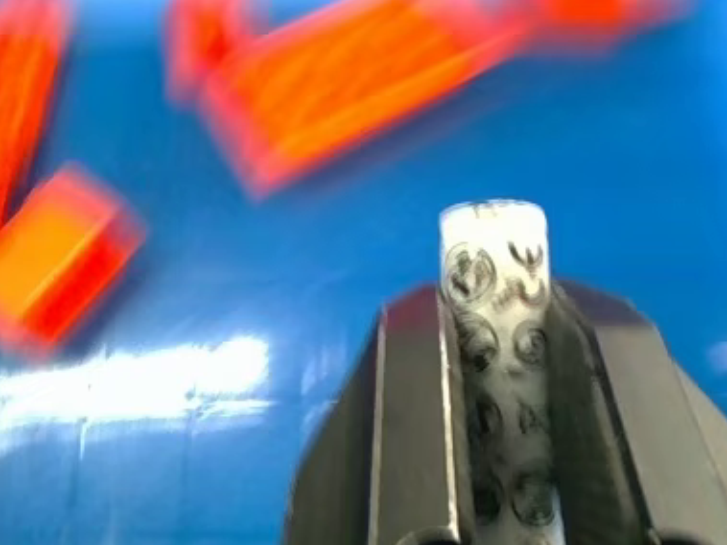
Who is nearer to the camera, the battery at [501, 402] or point [353, 185]? -> the battery at [501, 402]
Who is nearer to the camera, point [187, 129] or point [256, 419]? -> point [256, 419]
Who is nearer to the camera, point [436, 83] or point [493, 248]? -> point [493, 248]
Who is nearer to the camera, point [127, 505] or point [511, 246]? -> point [511, 246]
dist the battery at [501, 402] to point [353, 185]? No need to be exact. Write numbers in words. -> ten centimetres
how far is point [127, 505] from point [436, 83] in real life
No need to be exact. Write numbers in words. -> twelve centimetres
If you measured straight from point [187, 129] to point [511, 246] with a ruler, what would you get? No need to be exact. Write numbers in words. -> eleven centimetres
how far is point [493, 248] from point [256, 419] in real life
No need to be exact. Write numbers in words. -> eight centimetres
